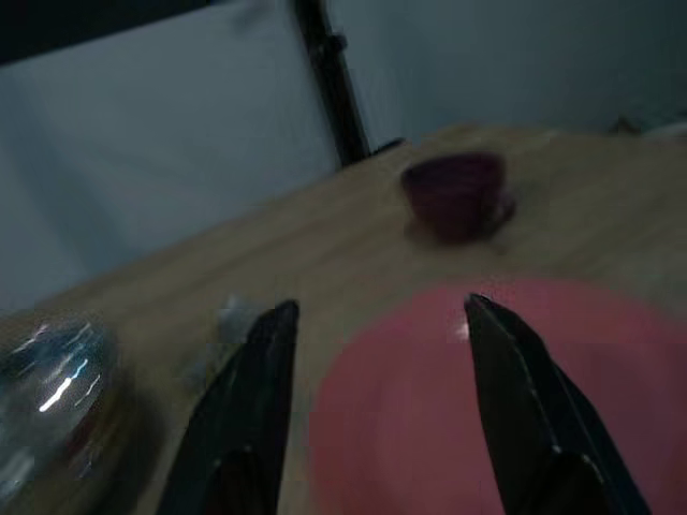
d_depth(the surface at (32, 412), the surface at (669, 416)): 5.5cm.
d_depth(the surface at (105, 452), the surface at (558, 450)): 16.3cm.
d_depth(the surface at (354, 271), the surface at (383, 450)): 19.0cm.
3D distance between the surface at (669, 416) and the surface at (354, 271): 26.7cm.
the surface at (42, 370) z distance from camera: 28.9cm.
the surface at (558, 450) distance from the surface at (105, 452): 23.9cm.
